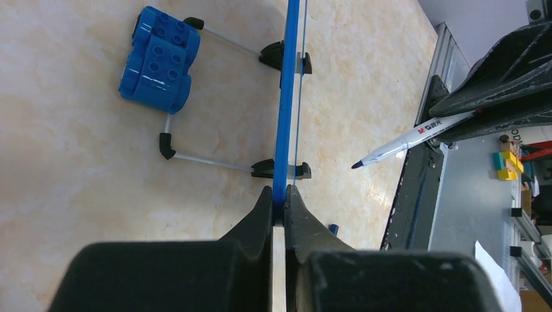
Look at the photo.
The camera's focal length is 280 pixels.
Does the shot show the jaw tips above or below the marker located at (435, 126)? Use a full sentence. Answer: In the shot, the jaw tips are below the marker located at (435, 126).
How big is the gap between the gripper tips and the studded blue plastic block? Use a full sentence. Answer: The Euclidean distance from the gripper fingertips to the studded blue plastic block is 157 mm.
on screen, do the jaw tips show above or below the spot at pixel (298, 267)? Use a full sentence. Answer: The jaw tips appear above the spot at pixel (298, 267) in the image.
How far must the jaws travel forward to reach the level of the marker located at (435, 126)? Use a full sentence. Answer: Looking down the gripper's axis, the fingertips are behind the marker located at (435, 126) by 42 mm.
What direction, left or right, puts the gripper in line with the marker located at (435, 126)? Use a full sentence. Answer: Relative to my fingers, the marker located at (435, 126) is on my right.
